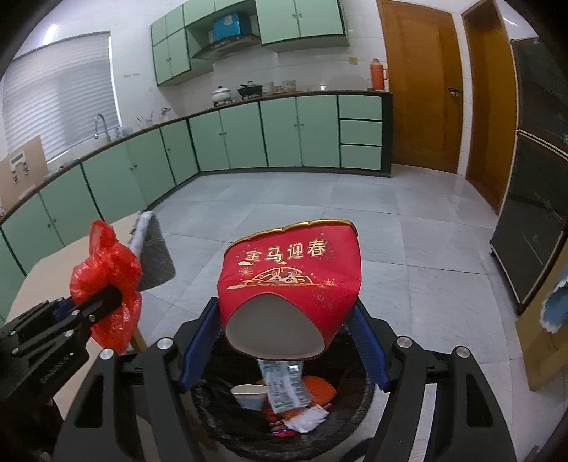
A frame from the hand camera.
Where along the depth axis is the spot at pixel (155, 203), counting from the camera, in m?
1.93
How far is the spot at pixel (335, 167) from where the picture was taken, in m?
1.92
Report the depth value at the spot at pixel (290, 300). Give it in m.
0.10
